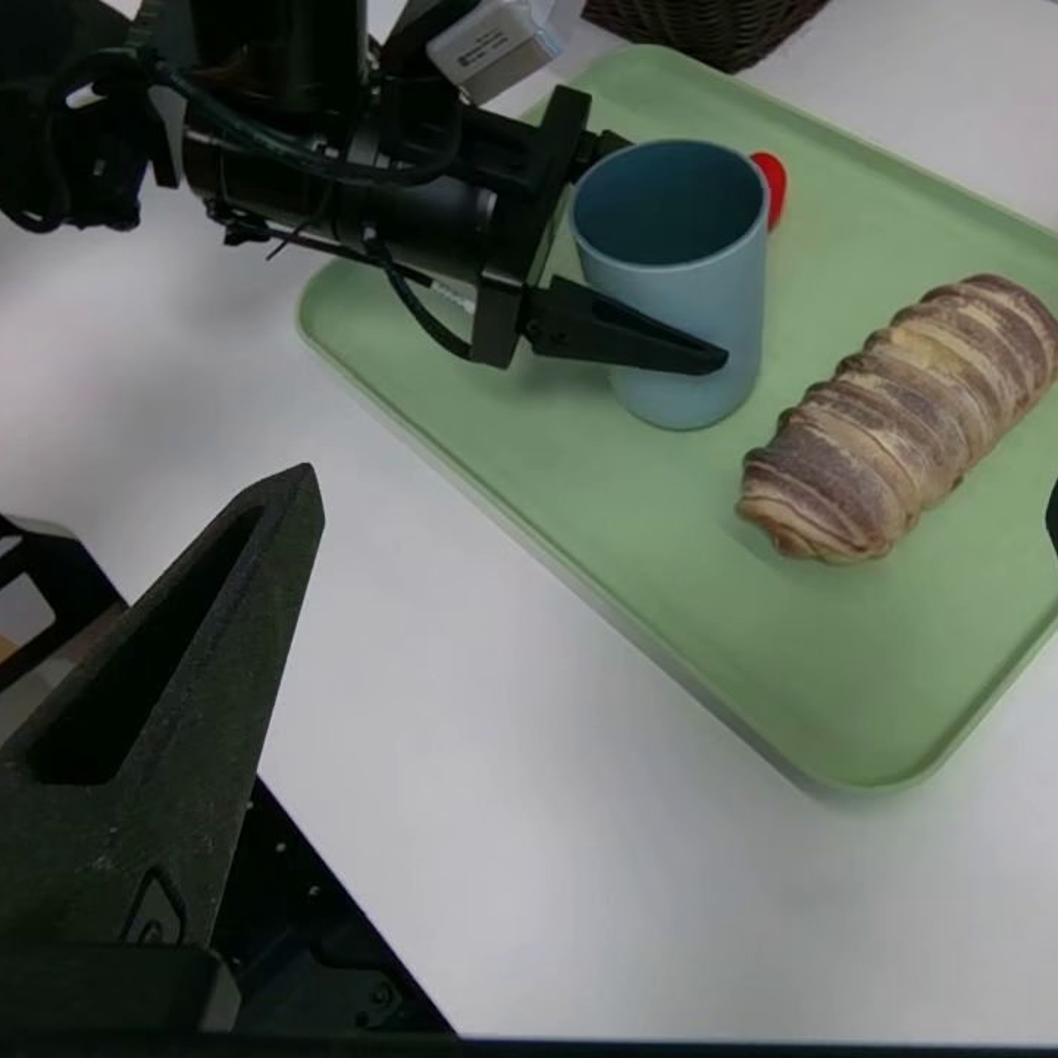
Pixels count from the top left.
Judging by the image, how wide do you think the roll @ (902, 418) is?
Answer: About 6.8 cm across.
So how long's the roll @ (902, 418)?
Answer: Estimated 14.9 cm.
